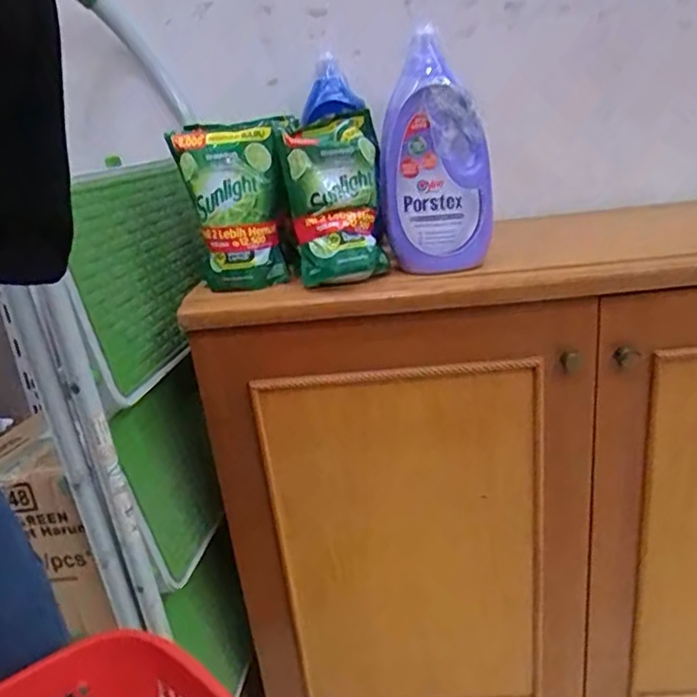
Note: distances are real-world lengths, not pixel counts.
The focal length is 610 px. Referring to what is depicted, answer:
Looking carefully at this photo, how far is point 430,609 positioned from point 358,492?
0.214m

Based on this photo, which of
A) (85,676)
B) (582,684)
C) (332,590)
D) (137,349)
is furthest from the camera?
(582,684)

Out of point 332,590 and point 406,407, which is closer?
point 406,407

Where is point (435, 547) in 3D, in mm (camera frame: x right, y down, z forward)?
(119, 274, 835)

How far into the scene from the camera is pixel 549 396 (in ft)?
2.478

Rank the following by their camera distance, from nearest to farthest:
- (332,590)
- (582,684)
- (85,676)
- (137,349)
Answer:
(85,676) → (137,349) → (332,590) → (582,684)

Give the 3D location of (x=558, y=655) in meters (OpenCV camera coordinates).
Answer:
(0.316, 0.462, 0.911)

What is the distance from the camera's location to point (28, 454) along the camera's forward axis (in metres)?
0.839

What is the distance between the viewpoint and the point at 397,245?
738mm

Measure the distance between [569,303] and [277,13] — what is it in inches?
24.41

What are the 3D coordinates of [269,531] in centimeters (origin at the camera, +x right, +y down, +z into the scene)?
(-10.6, 24.7, 81.4)

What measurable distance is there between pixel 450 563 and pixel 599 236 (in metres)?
0.571

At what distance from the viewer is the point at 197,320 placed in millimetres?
711

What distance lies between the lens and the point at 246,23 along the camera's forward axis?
0.934m

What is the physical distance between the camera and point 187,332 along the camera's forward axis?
2.330 ft

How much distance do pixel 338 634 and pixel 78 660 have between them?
20.99 inches

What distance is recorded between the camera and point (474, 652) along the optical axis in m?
0.892

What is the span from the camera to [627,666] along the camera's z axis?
918 mm

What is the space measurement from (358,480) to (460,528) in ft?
0.518

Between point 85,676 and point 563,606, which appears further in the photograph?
point 563,606

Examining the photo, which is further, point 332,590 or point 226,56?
point 226,56

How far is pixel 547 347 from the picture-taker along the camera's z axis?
73.5cm

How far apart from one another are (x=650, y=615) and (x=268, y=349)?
714 millimetres
